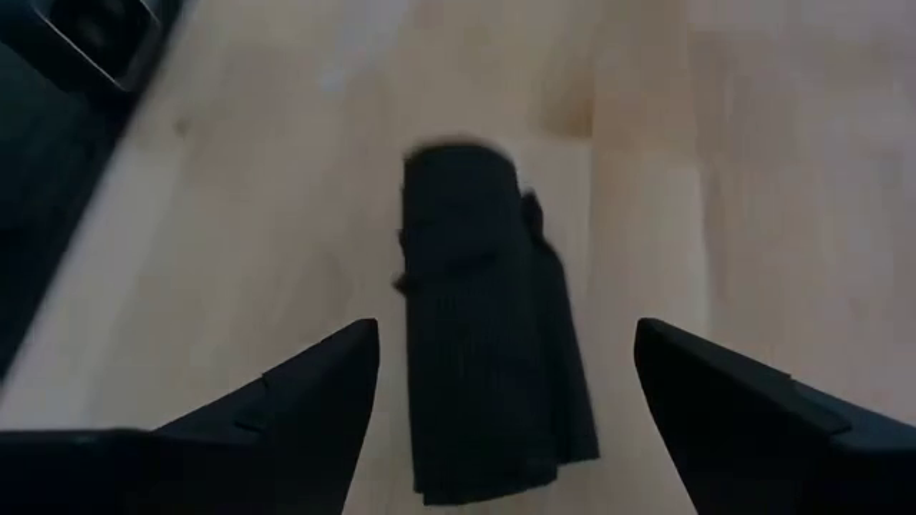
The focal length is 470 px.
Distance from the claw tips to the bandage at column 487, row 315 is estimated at 0.020 m.
